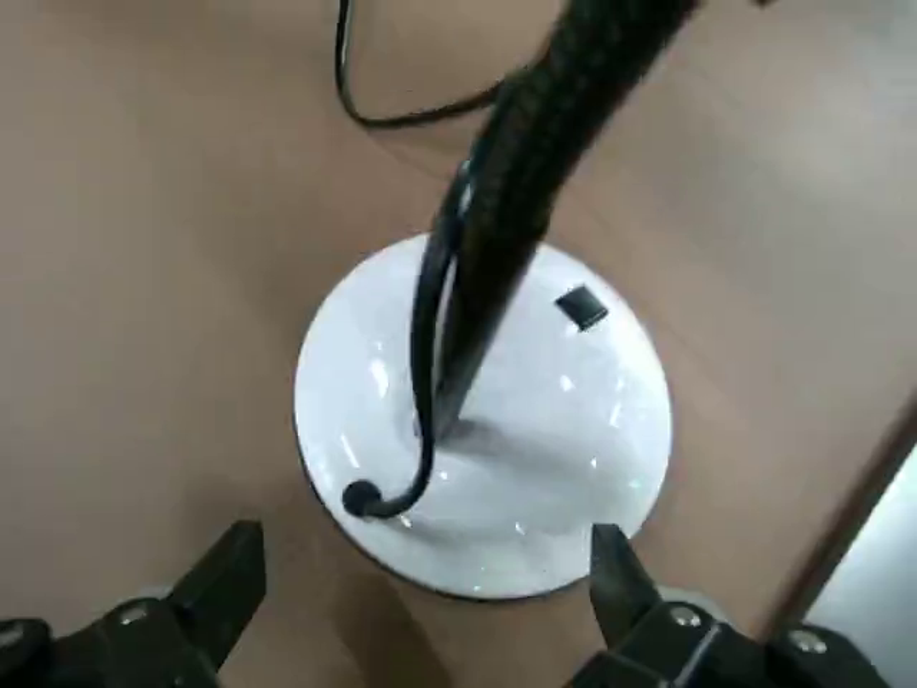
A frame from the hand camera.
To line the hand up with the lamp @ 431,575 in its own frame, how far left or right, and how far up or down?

Left: 0.1 cm, down: 2.3 cm.

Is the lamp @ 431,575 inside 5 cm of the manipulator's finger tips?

Yes.

